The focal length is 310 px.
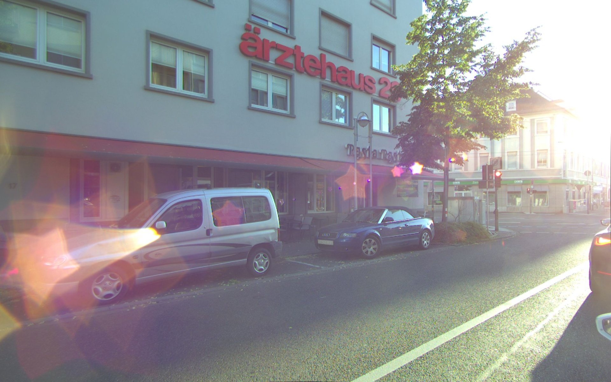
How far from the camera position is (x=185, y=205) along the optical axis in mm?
6326

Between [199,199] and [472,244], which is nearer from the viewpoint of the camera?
[199,199]

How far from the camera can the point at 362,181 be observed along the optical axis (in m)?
18.9

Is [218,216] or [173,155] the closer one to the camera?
[218,216]

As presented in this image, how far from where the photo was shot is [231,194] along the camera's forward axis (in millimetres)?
6169

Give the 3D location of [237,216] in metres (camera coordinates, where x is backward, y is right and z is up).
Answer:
(-6.29, -1.42, -0.46)

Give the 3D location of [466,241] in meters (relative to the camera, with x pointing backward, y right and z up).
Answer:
(-11.41, 5.79, -1.69)

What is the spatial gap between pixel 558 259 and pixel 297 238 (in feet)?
24.7

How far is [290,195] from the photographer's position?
12.4 metres

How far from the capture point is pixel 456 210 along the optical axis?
1429cm

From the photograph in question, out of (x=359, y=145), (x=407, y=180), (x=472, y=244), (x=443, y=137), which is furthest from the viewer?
(x=407, y=180)

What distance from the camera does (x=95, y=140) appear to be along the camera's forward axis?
804 centimetres

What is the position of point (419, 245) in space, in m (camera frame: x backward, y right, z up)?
(-9.94, 3.53, -1.59)

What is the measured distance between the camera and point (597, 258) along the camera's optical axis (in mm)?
4536

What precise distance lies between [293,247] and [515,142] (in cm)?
3819

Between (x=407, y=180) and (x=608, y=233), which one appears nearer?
(x=608, y=233)

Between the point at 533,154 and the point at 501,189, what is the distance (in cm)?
507

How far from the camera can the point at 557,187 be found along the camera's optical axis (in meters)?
35.5

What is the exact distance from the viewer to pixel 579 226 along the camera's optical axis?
659 inches

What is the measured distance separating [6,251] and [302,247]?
23.4 feet

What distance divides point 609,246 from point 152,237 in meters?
6.73

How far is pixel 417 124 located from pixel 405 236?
20.7ft

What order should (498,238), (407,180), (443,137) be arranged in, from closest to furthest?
(498,238), (443,137), (407,180)
